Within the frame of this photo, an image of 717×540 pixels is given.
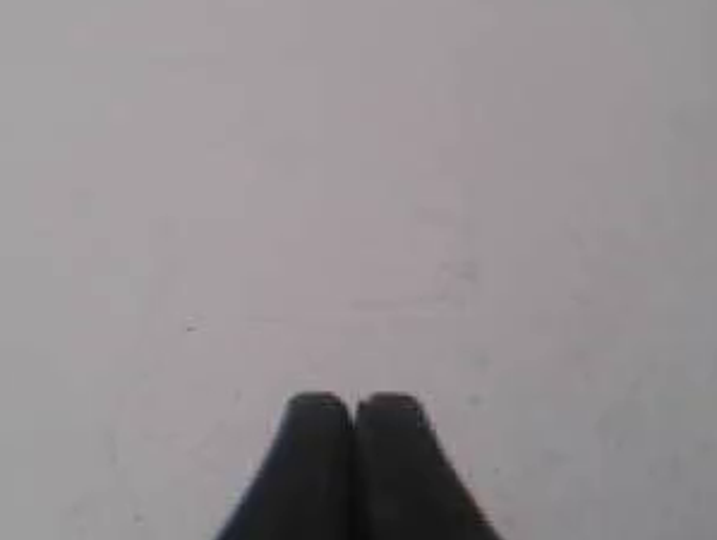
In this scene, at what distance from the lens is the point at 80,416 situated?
40.9cm

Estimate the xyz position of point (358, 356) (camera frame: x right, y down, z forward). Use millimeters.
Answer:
(0, 32, 446)

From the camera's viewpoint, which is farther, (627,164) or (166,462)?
(627,164)

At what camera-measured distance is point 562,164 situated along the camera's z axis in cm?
55.8

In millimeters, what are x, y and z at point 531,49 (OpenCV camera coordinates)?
(94, -119, 633)

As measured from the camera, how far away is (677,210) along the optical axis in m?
0.544

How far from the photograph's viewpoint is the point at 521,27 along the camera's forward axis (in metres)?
0.649

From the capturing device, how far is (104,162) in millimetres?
509

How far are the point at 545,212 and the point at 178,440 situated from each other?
20.6cm

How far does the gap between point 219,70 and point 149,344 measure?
184 mm

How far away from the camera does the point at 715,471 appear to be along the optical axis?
431 mm

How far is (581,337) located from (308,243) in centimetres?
11.6

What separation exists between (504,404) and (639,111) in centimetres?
22.7

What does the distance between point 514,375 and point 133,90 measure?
0.751 feet

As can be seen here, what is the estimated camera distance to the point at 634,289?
0.498m

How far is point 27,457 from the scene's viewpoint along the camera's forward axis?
0.394 metres

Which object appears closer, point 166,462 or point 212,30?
point 166,462

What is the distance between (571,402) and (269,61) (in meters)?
0.242

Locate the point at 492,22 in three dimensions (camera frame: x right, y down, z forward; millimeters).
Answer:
(75, -137, 649)

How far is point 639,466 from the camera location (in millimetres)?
427
